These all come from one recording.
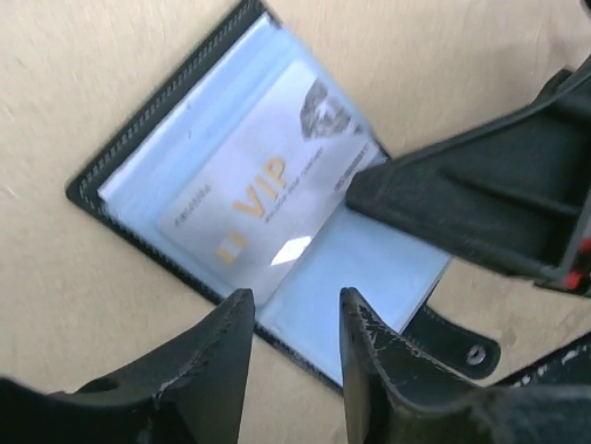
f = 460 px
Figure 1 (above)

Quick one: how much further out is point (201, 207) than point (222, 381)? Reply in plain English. Just about 3.0 in.
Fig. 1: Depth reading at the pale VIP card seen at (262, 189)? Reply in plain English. It's roughly 7.1 in from the lens.
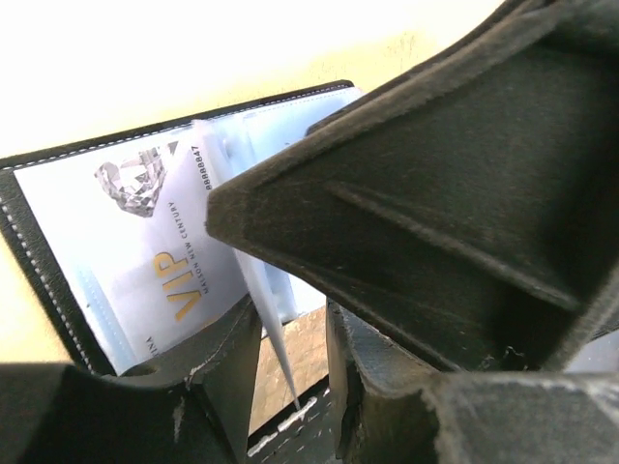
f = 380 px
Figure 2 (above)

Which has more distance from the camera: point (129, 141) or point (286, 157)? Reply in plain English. Point (129, 141) is further.
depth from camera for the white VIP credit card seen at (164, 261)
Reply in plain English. I'd say 5.4 in.
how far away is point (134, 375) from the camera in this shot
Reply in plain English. Roughly 2.7 in.
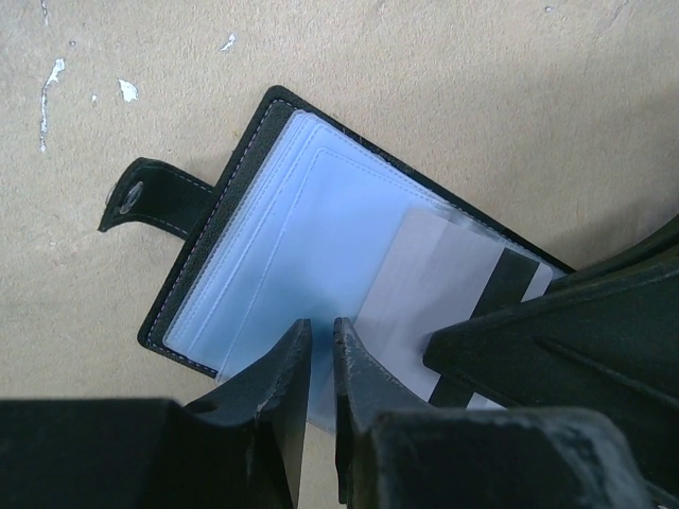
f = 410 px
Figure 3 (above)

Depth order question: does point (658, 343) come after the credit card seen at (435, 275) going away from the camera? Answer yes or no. No.
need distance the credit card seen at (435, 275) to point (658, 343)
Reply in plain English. About 2.7 in apart.
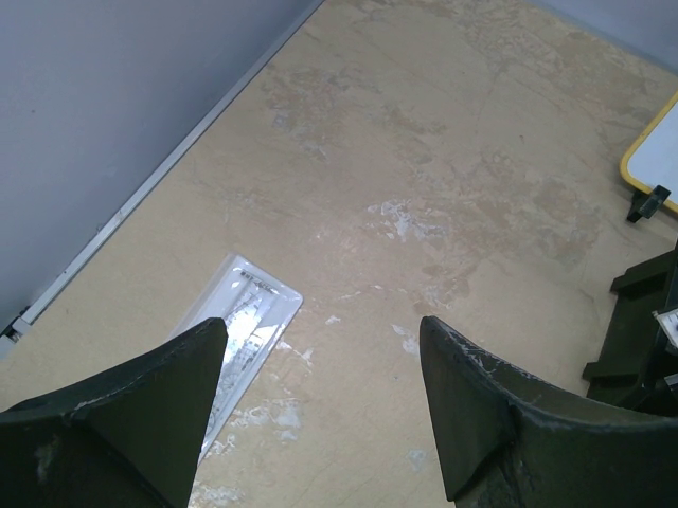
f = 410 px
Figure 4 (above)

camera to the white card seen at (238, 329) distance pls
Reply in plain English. Estimated at 14.1 in.
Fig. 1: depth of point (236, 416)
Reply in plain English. Roughly 4.6 in from the viewpoint.
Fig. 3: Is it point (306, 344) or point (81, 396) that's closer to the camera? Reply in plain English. The nearer one is point (306, 344).
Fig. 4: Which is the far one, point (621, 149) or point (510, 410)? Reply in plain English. Farther: point (621, 149)
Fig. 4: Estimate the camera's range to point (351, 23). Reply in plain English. Point (351, 23) sits about 18.9 in away.
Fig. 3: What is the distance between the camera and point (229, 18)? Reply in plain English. Roughly 5.4 in.
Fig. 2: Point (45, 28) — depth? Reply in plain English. Depth: 4.7 in.
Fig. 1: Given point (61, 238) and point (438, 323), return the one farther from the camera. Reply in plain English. Point (438, 323) is further away.
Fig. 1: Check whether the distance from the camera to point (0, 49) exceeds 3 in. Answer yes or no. Yes.
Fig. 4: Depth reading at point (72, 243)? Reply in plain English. 15.8 in, roughly.
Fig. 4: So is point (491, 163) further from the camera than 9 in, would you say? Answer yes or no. Yes.
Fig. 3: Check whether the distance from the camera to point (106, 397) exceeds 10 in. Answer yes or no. No.
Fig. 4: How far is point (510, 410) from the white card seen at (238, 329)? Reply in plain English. approx 12.4 in
